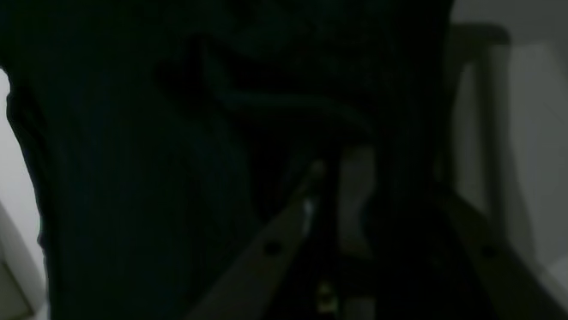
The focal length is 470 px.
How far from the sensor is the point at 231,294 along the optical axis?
7.5 cm

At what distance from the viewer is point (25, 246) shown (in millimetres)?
628

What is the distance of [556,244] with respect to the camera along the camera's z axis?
109mm

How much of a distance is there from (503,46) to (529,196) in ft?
0.126

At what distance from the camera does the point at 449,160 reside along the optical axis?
0.130 metres

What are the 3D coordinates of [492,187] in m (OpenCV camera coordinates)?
(0.057, 0.007, 0.121)

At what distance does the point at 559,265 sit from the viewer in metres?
0.109

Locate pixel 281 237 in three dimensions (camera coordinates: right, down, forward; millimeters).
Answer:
(0, 14, 87)

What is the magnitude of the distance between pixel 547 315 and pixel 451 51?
83 mm

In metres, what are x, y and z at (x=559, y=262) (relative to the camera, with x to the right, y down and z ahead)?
(0.071, 0.026, 0.109)

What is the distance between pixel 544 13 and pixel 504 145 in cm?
3.3

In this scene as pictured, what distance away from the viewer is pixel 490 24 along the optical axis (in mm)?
114

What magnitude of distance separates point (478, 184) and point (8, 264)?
0.799 meters

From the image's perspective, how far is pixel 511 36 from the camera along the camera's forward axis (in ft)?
0.360

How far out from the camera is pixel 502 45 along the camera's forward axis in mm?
112

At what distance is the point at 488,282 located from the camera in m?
0.068
